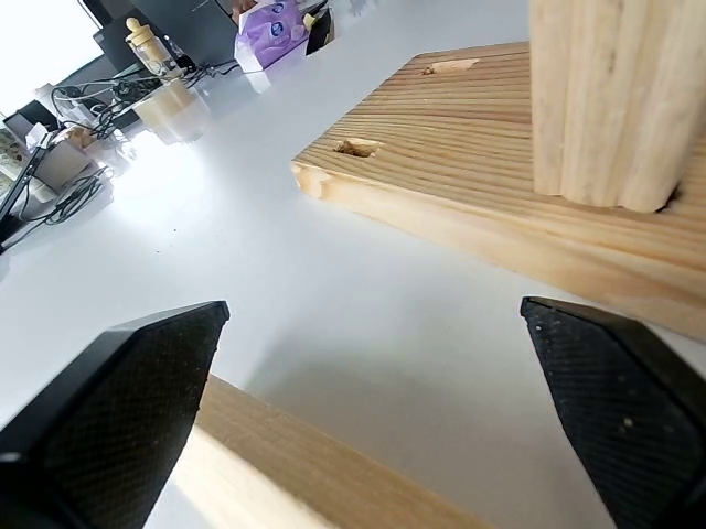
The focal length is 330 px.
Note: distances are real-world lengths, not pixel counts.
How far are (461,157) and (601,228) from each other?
0.237 ft

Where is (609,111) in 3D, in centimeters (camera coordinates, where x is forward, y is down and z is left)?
(8.8, -4.6, -6.5)

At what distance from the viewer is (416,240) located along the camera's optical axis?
0.17 metres

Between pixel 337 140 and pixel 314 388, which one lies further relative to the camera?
pixel 337 140

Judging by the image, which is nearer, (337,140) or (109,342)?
(109,342)

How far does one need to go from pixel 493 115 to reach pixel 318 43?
0.52 meters

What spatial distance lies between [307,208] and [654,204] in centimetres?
18.0

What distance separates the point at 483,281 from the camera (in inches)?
5.30

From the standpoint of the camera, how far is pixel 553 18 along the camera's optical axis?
3.26 inches

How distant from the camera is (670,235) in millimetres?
94

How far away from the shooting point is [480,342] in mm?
117

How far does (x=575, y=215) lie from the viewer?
4.26 inches

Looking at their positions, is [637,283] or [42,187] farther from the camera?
[42,187]

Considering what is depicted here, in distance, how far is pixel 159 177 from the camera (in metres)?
0.40

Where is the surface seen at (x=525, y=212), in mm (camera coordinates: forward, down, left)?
(116, -26, -56)

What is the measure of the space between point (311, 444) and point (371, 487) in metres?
0.02

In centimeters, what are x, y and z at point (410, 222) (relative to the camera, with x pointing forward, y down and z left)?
(16.5, -3.2, -2.3)

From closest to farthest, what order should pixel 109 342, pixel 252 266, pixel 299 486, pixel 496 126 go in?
pixel 109 342
pixel 299 486
pixel 496 126
pixel 252 266

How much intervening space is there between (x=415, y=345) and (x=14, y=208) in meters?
0.77

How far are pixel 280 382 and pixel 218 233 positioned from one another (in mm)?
157

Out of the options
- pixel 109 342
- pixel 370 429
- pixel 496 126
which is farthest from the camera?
pixel 496 126

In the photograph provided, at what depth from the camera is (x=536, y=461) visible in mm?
89

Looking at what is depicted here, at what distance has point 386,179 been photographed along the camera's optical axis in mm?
166
